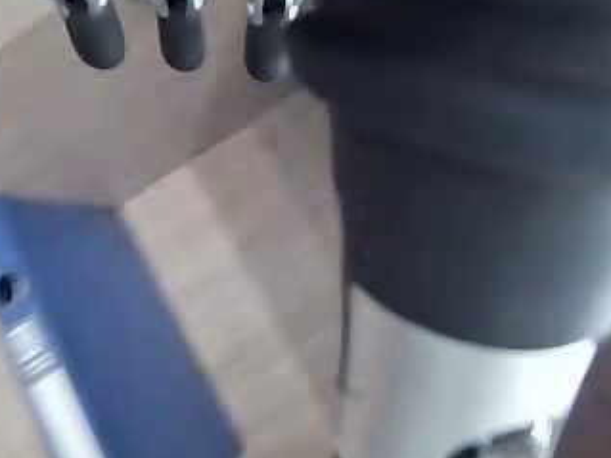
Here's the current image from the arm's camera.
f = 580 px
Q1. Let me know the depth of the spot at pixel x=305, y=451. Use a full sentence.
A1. The depth of the spot at pixel x=305, y=451 is 575mm.

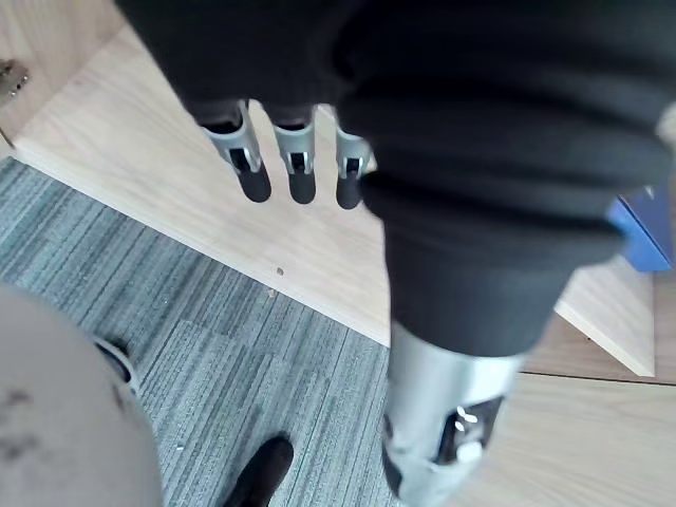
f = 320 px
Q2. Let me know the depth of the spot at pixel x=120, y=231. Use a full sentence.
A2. The depth of the spot at pixel x=120, y=231 is 514mm.

